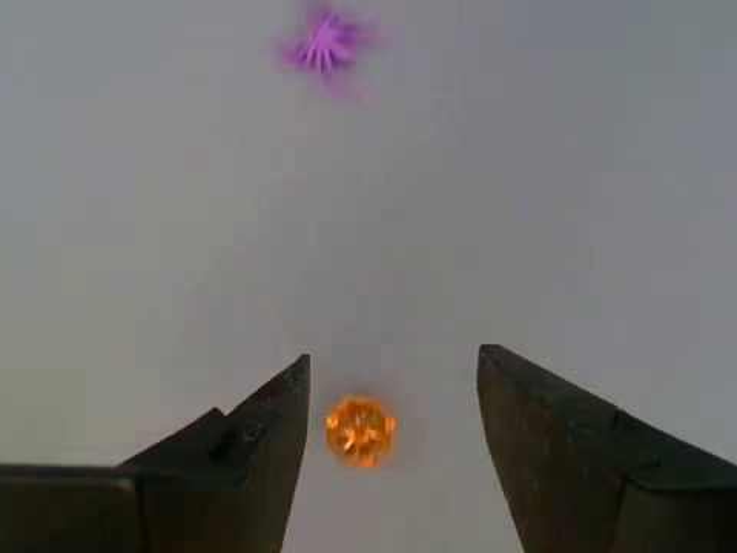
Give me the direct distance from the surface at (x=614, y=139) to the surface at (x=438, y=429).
0.115 m

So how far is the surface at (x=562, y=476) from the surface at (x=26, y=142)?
0.177 m

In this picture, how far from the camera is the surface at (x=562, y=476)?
0.071 m

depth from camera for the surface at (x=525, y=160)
0.168 m

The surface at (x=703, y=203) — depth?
0.175 m

